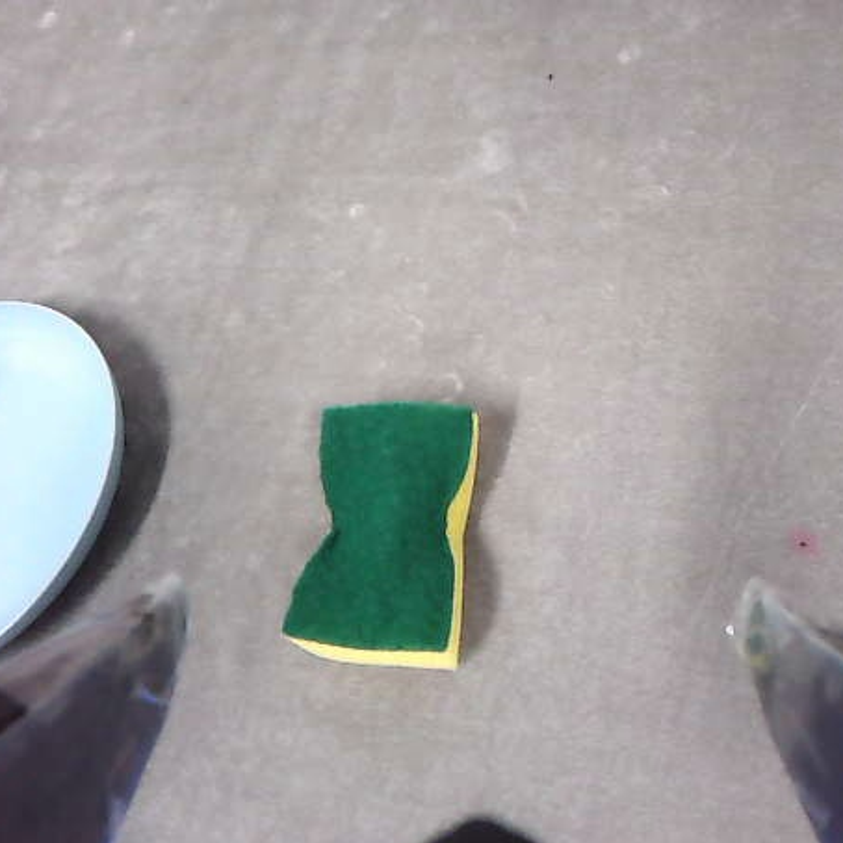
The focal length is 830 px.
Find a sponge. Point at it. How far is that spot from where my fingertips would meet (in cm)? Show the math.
Where the fingertips would meet: pixel (467, 604), depth ≈ 13.4 cm
Sponge: pixel (376, 595), depth ≈ 31.3 cm
Forward = object depth - fingertip depth = 31.3 - 13.4 = 17.9 cm
Right of the fingertips ≈ -3.4 cm
Down from the fingertips ≈ 3.1 cm
Straight-line distance = √(forward² + right² + down²) = √(17.9² + (-3.4)² + 3.1²) = 18.5 cm
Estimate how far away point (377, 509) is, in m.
0.326
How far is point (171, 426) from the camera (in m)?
0.410
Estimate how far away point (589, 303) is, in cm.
37.9
